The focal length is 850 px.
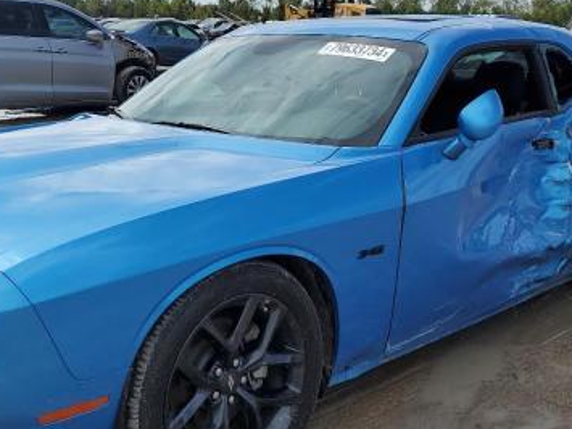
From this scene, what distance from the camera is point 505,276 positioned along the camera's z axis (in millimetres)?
3616

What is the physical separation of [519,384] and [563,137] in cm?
112

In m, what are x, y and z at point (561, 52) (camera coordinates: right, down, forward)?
(1.31, -0.77, 4.14)

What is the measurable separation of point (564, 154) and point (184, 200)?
82.9 inches

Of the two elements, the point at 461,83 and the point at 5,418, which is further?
the point at 461,83

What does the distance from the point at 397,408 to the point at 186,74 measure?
1780 mm

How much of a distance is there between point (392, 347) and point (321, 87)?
105 cm

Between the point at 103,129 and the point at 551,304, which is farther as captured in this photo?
the point at 551,304

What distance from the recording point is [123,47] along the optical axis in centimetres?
1188

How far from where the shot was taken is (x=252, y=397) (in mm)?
2613

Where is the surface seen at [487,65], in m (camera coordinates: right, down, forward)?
(0.86, -0.64, 3.72)

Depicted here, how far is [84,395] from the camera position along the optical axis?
2.14m

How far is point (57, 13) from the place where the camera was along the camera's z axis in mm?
10981

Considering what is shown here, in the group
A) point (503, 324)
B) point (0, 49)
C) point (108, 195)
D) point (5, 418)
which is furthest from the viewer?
point (0, 49)

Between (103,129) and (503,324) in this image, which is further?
(503,324)

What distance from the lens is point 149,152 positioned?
9.81ft

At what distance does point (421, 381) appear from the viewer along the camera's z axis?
3551 mm

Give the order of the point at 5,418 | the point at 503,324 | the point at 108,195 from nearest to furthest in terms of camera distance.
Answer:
the point at 5,418
the point at 108,195
the point at 503,324

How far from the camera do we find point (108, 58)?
11.4 metres

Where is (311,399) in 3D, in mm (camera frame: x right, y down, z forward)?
(84, 607, 2782)

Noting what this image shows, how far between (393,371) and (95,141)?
5.19 feet

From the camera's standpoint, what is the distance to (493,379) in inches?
142

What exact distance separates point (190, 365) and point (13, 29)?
29.9 feet
